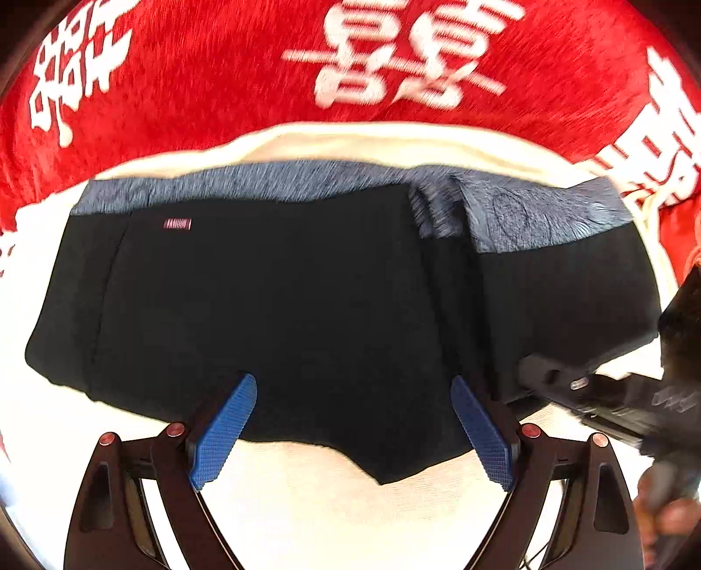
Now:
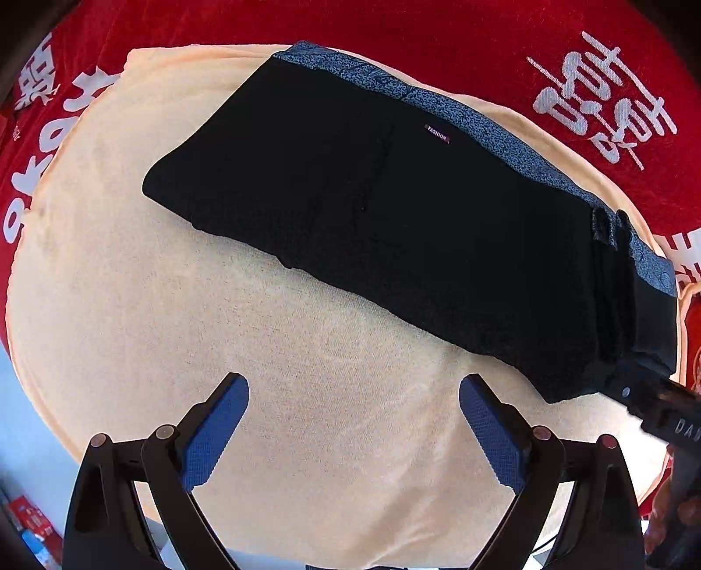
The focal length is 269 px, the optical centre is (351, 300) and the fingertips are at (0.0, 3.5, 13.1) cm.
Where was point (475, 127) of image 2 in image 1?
[221, 186]
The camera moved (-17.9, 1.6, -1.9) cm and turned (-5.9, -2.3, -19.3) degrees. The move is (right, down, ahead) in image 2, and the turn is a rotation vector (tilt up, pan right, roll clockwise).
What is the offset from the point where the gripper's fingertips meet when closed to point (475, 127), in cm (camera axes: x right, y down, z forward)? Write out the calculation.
Same point in image 1: (221, 186)
Lens distortion: too large to triangulate
Estimated depth ≈ 17.8 cm
Right of the camera ≈ 10.7 cm
Down from the camera ≈ -15.0 cm
Offset = (right, down, depth) − fingertips = (10.7, -15.0, 17.8) − (0.0, 3.5, 13.1) = (10.7, -18.5, 4.7) cm
Would closing now pinch that exact spot? no
